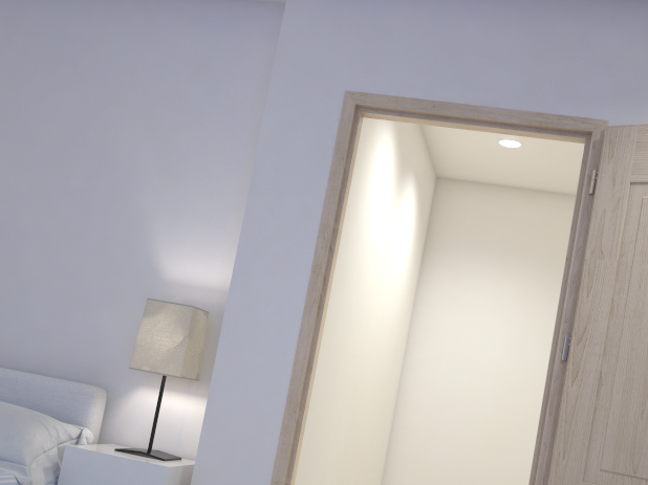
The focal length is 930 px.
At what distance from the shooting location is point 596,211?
123 inches

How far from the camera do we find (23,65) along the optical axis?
4110 mm

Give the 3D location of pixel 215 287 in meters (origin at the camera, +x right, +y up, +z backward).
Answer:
(-0.44, -0.18, -3.73)

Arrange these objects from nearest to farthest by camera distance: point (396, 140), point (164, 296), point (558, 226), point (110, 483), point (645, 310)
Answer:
1. point (645, 310)
2. point (110, 483)
3. point (164, 296)
4. point (396, 140)
5. point (558, 226)

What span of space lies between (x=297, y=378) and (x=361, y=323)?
1.08 m

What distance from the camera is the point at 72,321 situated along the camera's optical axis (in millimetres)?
3829

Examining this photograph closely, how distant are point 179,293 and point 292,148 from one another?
783mm

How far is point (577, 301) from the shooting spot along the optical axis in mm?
3119

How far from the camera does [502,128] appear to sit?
3.34 metres

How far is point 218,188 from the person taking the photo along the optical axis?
3814mm

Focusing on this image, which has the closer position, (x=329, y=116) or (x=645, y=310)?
(x=645, y=310)

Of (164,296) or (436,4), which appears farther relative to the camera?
(164,296)

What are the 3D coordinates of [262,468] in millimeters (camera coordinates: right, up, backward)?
(-218, -803, -3245)

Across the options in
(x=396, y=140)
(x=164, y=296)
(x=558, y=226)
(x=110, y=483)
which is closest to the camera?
(x=110, y=483)

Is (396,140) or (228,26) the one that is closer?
(228,26)

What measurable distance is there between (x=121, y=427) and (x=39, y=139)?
1291 millimetres

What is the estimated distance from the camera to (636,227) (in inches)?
119

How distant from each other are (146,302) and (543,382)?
9.80 ft

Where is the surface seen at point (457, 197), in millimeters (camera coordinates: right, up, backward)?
(881, 294, -6145)

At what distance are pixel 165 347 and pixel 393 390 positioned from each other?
8.45ft

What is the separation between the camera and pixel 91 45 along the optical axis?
4062 millimetres

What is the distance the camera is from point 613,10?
10.9 feet

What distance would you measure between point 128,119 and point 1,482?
165 cm
